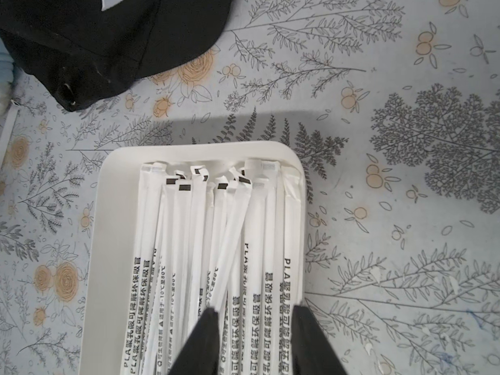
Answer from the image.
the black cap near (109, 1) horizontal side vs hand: left
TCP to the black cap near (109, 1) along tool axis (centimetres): 24.4
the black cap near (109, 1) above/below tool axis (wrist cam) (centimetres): 10.5 up
